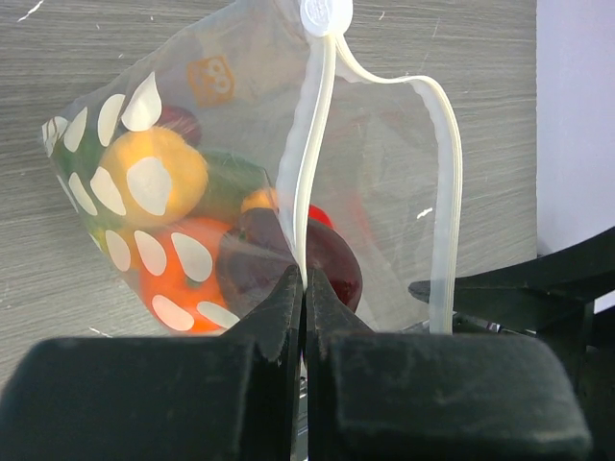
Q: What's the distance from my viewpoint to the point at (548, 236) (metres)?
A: 0.717 m
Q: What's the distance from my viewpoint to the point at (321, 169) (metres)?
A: 0.422 m
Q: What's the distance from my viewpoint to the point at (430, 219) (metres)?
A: 0.515 m
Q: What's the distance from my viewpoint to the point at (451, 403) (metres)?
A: 0.031 m
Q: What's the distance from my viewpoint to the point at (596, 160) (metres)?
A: 0.617 m
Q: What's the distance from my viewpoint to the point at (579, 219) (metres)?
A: 0.662 m
